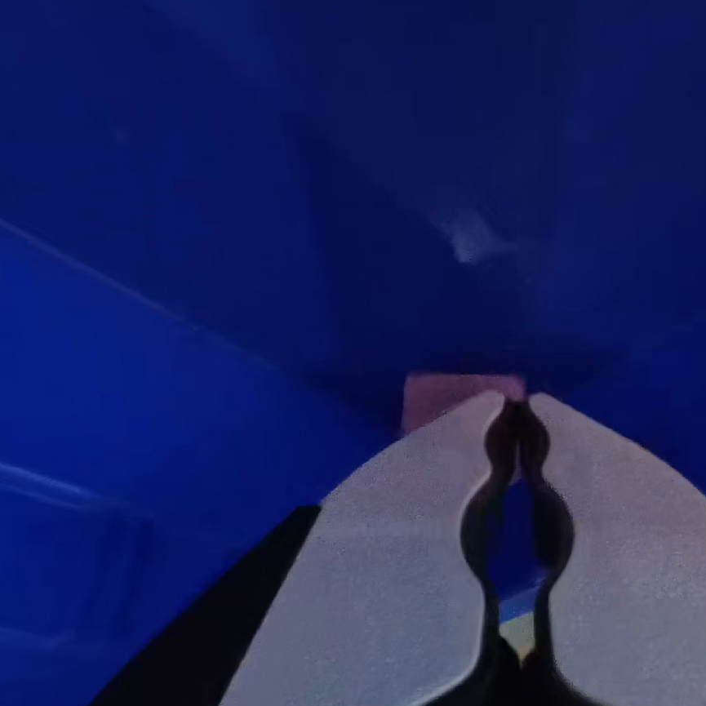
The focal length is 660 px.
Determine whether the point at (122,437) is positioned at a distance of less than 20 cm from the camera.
Yes.
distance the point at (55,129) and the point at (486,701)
~12.4 cm.
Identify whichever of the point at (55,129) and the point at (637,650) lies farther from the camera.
The point at (55,129).
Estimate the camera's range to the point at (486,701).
~7.0 cm.
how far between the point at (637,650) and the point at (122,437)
~11.2 cm.
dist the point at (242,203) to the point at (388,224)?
~2.9 cm.
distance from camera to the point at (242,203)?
~14.8 cm.
